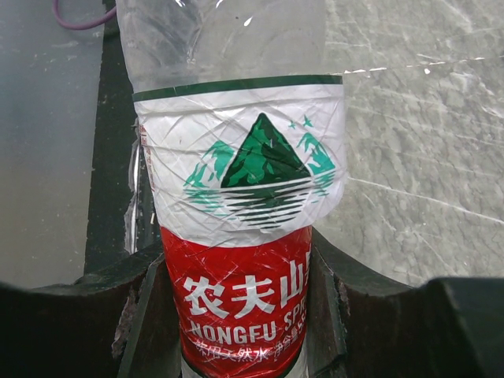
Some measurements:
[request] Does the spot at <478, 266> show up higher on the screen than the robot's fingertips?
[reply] No.
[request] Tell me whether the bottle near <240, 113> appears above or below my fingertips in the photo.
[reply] In the photo, the bottle near <240, 113> is above the fingertips.
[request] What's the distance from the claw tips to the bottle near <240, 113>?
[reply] That's about 3.5 in.
